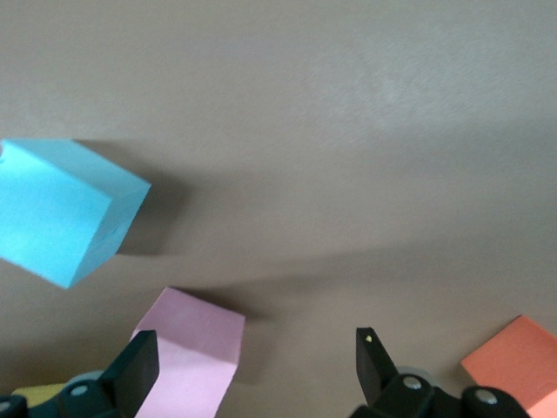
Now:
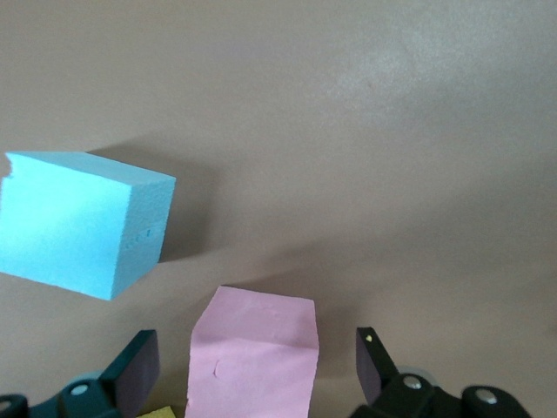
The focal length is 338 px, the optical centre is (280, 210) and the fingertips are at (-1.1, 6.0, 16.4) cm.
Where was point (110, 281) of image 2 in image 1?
[73, 272]
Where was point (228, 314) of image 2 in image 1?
[168, 317]
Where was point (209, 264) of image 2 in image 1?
[162, 265]
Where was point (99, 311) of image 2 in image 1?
[54, 294]
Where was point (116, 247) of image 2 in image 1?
[85, 245]
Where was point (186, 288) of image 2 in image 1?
[135, 282]
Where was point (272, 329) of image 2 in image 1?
[203, 339]
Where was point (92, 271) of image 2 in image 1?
[58, 259]
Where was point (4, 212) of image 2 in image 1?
out of view
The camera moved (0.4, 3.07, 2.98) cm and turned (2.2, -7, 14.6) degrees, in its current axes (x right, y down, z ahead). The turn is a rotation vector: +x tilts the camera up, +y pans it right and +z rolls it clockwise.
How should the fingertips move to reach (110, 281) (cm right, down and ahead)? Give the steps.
Match in image 1: (73, 272)
Lens distortion: small
With the camera's turn undone = (73, 272) rotated by (-2.2, 7, -14.6) degrees = (146, 324)
Shift in y = 324 − 281 = 43 px
Pixels from centre = 324 − 210 = 114 px
Depth = (focal length × move down − pixels from centre × move ahead) / shift = (338 × 3.07 − 114 × 2.98) / 43 = (1037.66 − 339.72) / 43 = 697.94 / 43 = 16.2 cm
Right of the camera = (x − centre x) × depth / focal length = (110 − 280) × 16.2 / 338 = -8.1 cm
Down from the camera = (y − centre y) × depth / focal length = (281 − 210) × 16.2 / 338 = 3.4 cm
Offset = (right, down, depth) − fingertips = (-8.1, 3.4, 16.2) − (-1.1, 6.0, 16.4) = (-7.0, -2.6, -0.2) cm
Would closing now pinch that exact spot? no
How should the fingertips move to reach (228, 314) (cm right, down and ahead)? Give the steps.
Match in image 1: (168, 317)
Lens distortion: small
With the camera's turn undone = (168, 317) rotated by (-2.2, 7, -14.6) degrees = (242, 348)
Shift in y = 348 − 314 = 34 px
Pixels from centre = 348 − 210 = 138 px
Depth = (focal length × move down − pixels from centre × move ahead) / shift = (338 × 3.07 − 138 × 2.98) / 34 = (1037.66 − 411.24) / 34 = 626.42 / 34 = 18.4 cm
Right of the camera = (x − centre x) × depth / focal length = (228 − 280) × 18.4 / 338 = -2.8 cm
Down from the camera = (y − centre y) × depth / focal length = (314 − 210) × 18.4 / 338 = 5.7 cm
Offset = (right, down, depth) − fingertips = (-2.8, 5.7, 18.4) − (-1.1, 6.0, 16.4) = (-1.7, -0.3, 2.0) cm
Would closing now pinch that exact spot? no
